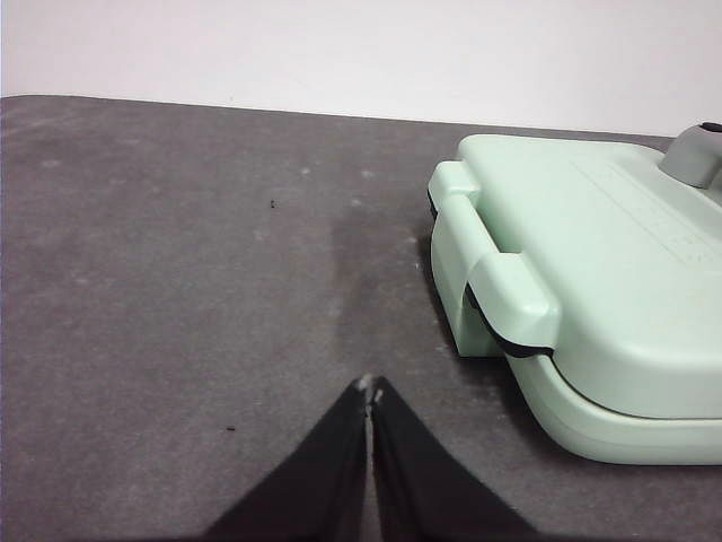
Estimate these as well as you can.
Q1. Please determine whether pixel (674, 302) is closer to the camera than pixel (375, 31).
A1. yep

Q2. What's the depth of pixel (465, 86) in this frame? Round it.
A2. 69 cm

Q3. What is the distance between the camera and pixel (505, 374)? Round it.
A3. 30 cm

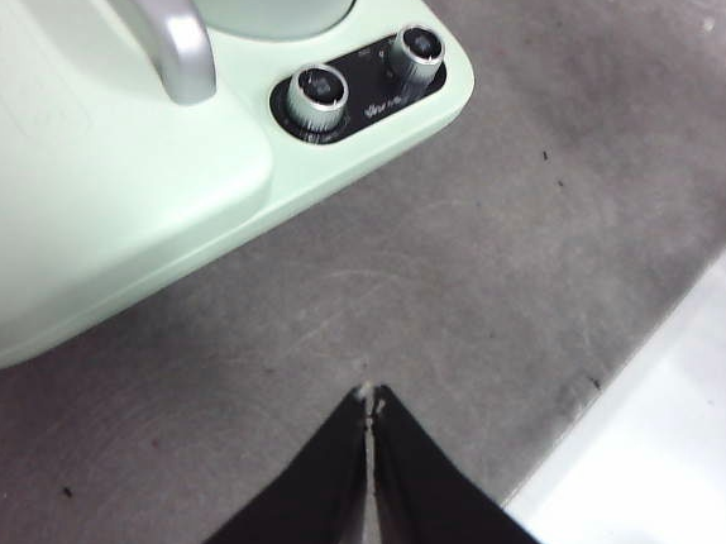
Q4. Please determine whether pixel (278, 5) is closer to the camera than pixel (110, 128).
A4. nope

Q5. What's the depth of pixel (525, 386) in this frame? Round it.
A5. 37 cm

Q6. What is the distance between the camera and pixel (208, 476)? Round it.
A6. 30 cm

